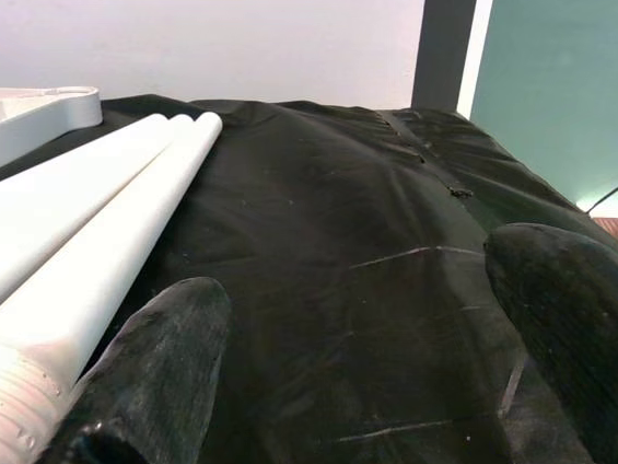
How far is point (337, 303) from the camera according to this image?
0.628 feet

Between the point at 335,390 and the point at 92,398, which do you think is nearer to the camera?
the point at 92,398

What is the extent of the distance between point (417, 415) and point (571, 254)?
0.090 metres

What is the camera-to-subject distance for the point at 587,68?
30.52 inches

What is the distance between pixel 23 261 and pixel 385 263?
16.4cm

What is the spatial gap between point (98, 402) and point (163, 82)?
67.8 centimetres

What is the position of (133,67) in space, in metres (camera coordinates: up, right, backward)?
(0.246, -0.261, -0.652)

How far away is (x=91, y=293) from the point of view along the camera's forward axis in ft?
0.580

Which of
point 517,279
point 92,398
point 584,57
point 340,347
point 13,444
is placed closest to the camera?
point 92,398

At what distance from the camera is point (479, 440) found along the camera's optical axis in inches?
5.33

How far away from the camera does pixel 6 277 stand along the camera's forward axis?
0.613 feet

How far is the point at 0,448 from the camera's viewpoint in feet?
0.380

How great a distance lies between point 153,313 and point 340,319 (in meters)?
0.116

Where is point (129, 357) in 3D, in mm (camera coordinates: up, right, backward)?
(-19, -27, -67)

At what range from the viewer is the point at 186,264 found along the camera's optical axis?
0.754 ft

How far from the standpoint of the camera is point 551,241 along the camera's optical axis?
8.1 cm
